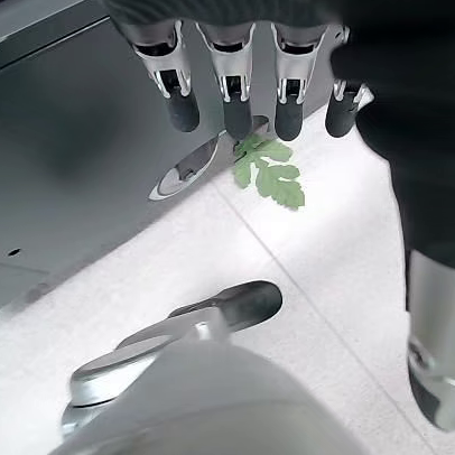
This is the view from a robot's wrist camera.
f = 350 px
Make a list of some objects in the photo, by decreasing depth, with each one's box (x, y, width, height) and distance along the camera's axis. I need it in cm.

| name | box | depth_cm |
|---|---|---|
| green leaf | [254, 140, 38, 22] | 68.5 |
| green leaf | [234, 133, 32, 25] | 67.2 |
| green leaf | [269, 165, 31, 15] | 67.0 |
| green leaf | [233, 157, 18, 31] | 65.8 |
| green leaf | [271, 180, 34, 31] | 65.6 |

